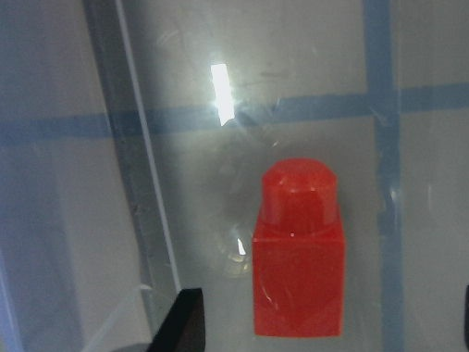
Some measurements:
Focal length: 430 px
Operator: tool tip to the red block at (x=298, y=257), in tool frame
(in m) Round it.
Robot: 0.01 to the left; 0.02 up; 0.02 back
